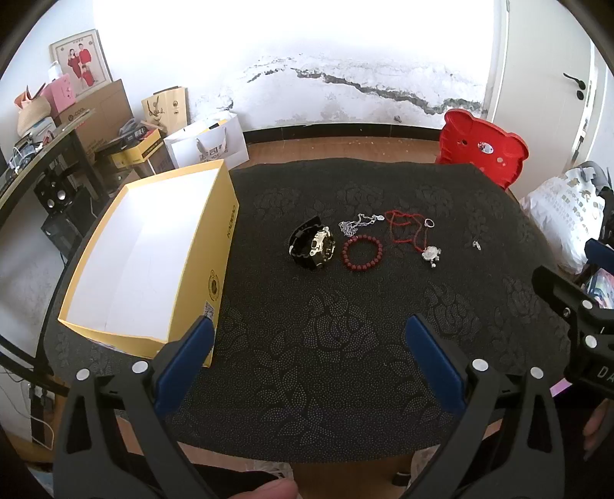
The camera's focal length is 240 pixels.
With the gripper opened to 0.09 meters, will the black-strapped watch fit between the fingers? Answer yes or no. Yes.
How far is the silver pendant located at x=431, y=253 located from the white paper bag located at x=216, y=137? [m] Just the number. 1.238
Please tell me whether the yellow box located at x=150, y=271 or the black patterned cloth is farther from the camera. yellow box
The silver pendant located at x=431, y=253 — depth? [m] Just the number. 0.336
